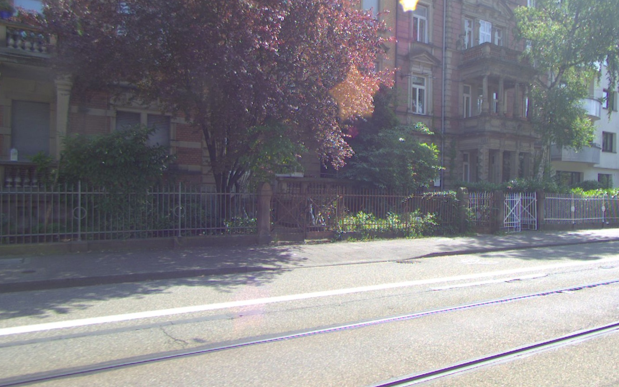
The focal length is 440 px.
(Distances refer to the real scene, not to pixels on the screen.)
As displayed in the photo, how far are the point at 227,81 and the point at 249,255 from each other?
394cm

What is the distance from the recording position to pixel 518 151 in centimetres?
2426

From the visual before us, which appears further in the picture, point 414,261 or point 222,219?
point 222,219

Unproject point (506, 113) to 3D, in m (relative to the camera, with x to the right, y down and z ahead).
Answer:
(10.35, -4.07, 22.77)

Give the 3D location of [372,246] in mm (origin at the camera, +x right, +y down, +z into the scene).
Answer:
(1644, 1318, 11452)

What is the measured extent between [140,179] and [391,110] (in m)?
12.3

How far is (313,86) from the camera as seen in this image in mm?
10527

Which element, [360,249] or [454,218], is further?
[454,218]

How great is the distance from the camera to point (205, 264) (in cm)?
825

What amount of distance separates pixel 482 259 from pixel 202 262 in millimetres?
6166

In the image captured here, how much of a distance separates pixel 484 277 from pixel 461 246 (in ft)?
13.8

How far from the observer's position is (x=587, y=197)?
64.4 ft

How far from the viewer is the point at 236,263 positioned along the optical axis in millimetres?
8622

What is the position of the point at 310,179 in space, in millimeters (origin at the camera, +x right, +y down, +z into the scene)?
(50, -542, 17408)

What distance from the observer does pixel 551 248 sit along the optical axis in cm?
1200

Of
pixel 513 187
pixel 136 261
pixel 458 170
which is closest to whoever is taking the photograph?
pixel 136 261

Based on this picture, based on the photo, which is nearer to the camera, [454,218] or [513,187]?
[454,218]

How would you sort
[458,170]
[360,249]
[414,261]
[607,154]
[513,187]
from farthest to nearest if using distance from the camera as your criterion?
[607,154], [458,170], [513,187], [360,249], [414,261]

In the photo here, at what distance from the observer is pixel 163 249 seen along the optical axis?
969 cm

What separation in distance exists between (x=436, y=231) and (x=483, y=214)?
114 inches

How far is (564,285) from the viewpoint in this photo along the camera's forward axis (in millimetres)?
7217

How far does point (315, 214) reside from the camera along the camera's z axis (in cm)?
1356

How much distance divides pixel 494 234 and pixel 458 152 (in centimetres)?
931
